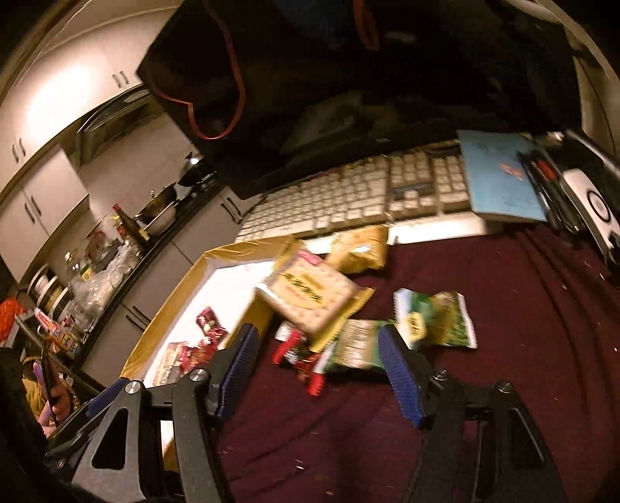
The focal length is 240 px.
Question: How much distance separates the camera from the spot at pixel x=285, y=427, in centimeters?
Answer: I'd estimate 16.1 centimeters.

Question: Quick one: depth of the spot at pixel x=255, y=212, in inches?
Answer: 18.1 inches from the camera.

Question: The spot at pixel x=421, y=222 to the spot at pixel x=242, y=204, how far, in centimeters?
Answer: Looks like 125.6 centimeters.

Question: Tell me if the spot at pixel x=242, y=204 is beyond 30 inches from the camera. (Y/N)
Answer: Y

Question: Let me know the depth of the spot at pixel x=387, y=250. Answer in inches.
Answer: It's 10.2 inches away.

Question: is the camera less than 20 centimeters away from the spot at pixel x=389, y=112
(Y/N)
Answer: N

